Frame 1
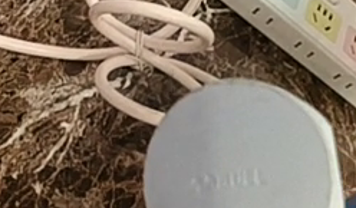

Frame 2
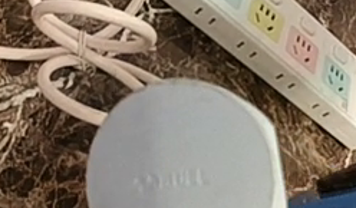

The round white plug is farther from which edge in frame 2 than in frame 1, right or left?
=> right
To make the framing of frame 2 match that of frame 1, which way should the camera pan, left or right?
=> left
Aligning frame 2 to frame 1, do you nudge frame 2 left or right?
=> right
